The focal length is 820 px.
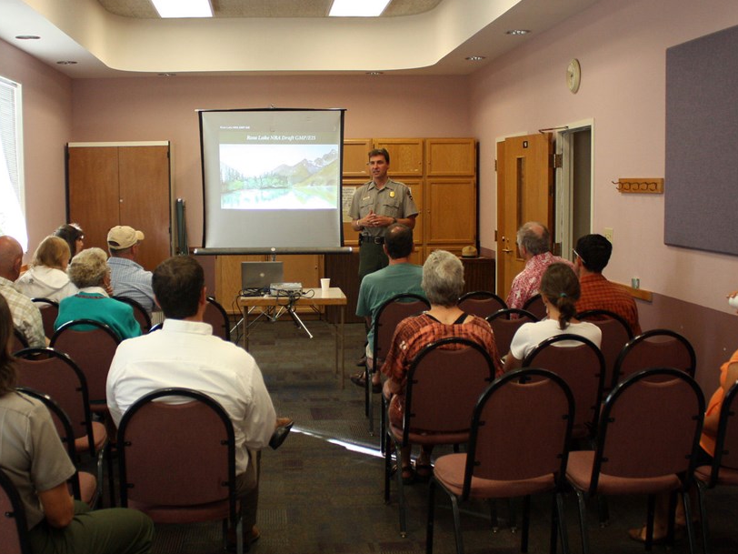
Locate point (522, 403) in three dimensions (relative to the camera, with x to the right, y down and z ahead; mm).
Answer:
(526, 438, 2905)

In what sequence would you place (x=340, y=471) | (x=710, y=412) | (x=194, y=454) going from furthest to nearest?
(x=340, y=471) → (x=710, y=412) → (x=194, y=454)

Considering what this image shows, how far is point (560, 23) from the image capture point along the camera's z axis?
23.8 ft

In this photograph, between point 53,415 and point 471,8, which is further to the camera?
point 471,8

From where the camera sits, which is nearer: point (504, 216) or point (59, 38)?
point (59, 38)

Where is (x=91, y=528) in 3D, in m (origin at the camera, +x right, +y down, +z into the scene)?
(-0.78, 0.71, 2.24)

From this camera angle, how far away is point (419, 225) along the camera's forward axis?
9.99 meters

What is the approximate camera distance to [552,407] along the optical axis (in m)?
2.96

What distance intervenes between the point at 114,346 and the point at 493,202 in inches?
246

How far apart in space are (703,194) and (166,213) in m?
6.19

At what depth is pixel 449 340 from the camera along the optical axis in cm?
341

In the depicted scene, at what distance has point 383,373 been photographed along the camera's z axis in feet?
12.9

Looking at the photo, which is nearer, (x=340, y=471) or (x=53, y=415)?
(x=53, y=415)

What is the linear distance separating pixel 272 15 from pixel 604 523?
6991 millimetres

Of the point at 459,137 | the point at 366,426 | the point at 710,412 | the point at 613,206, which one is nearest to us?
the point at 710,412

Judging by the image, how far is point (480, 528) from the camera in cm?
364

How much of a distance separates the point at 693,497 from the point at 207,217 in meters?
5.62

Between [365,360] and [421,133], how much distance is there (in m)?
5.48

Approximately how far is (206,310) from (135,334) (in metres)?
0.77

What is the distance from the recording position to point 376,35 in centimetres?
942

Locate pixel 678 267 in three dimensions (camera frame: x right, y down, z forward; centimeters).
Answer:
(193, -6, 537)

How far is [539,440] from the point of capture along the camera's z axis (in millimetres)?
2983

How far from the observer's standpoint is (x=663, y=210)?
5563mm
